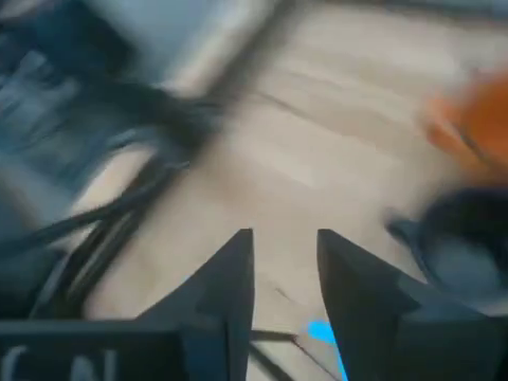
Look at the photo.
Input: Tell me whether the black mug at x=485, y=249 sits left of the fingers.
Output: No
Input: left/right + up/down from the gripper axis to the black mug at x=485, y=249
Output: Right 19.4 centimeters, then down 10.0 centimeters
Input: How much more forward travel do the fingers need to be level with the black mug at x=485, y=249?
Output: 16.8 centimeters
